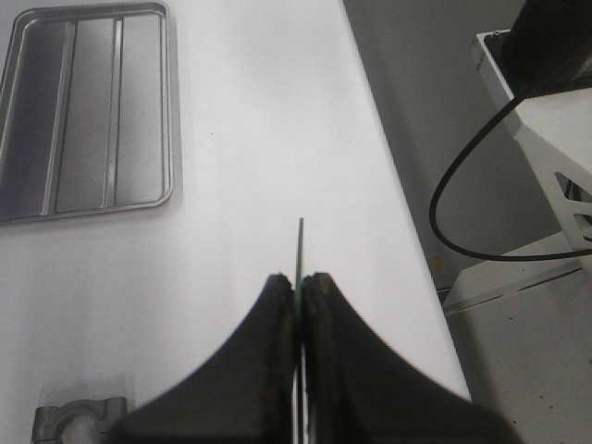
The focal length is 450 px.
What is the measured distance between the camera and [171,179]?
1.172ft

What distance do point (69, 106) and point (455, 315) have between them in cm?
59.8

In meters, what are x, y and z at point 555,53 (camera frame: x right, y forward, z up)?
(0.213, 0.376, 0.122)

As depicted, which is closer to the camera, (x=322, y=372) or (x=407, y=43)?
(x=322, y=372)

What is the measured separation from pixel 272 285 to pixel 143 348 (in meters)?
0.23

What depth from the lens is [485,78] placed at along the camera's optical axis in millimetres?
439

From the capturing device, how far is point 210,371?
7.1 centimetres

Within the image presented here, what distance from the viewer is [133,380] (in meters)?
0.29

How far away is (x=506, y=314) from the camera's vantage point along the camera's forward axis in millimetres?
648

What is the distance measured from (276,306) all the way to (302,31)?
0.40 m

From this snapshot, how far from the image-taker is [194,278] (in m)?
0.33

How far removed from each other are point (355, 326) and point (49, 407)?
266mm

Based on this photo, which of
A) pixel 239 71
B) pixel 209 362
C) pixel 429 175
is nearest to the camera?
pixel 209 362

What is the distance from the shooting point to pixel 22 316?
31.0cm

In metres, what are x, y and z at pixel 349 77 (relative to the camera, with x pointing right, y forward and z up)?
(0.049, 0.423, 0.116)

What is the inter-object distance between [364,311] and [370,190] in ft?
0.32

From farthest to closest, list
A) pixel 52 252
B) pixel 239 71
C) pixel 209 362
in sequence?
pixel 239 71 > pixel 52 252 > pixel 209 362

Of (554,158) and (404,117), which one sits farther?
(404,117)

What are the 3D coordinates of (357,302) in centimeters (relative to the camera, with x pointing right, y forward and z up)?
(4.3, 32.0, -7.1)

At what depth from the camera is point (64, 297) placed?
31.7 centimetres

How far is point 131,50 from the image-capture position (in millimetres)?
429

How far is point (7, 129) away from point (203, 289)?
0.22 m

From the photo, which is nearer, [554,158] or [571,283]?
[554,158]
